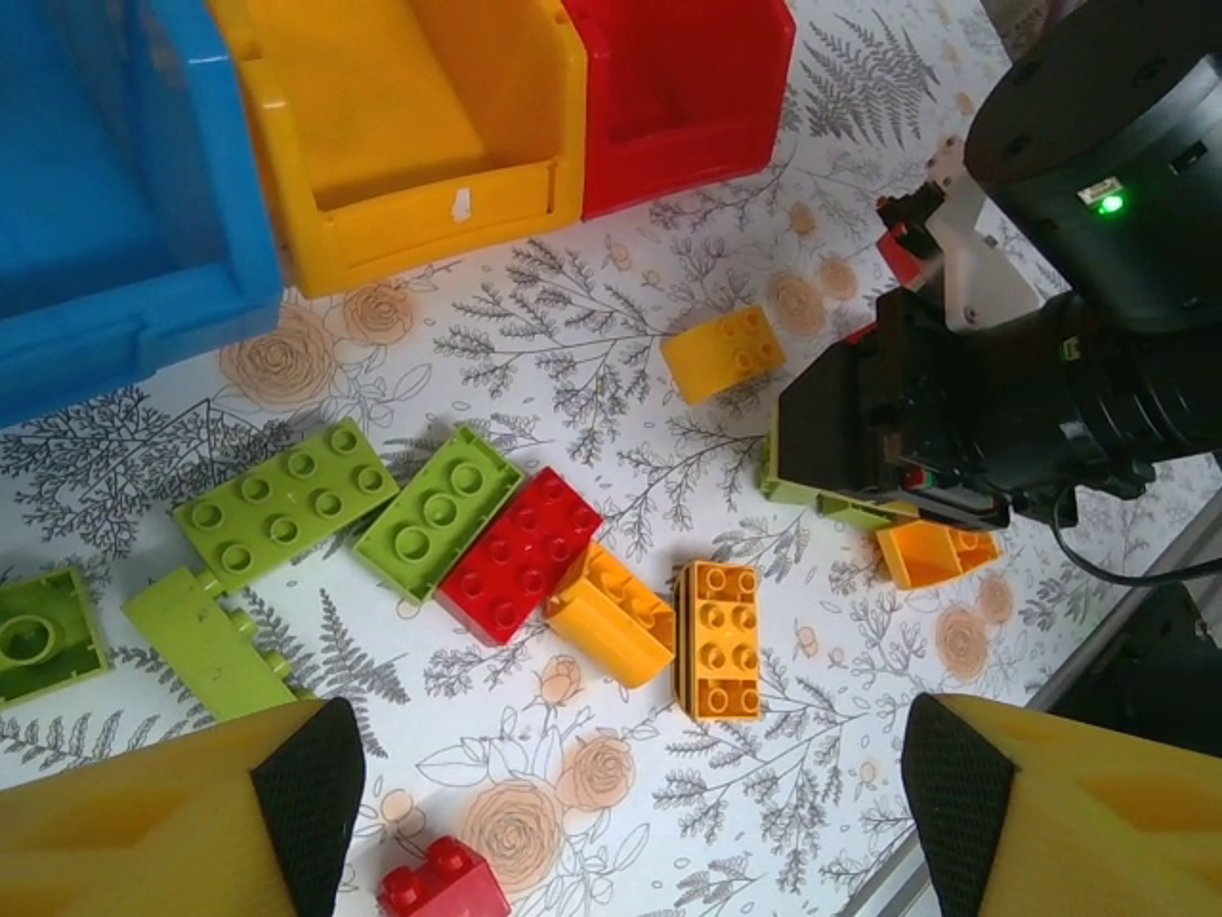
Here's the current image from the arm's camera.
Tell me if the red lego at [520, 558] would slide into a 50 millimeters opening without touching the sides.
Yes.

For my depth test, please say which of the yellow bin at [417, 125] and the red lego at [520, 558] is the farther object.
yellow bin

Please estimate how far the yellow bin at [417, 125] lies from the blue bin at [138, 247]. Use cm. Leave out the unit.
12.4

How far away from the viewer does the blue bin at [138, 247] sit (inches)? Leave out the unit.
10.0

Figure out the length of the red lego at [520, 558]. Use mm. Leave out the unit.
64

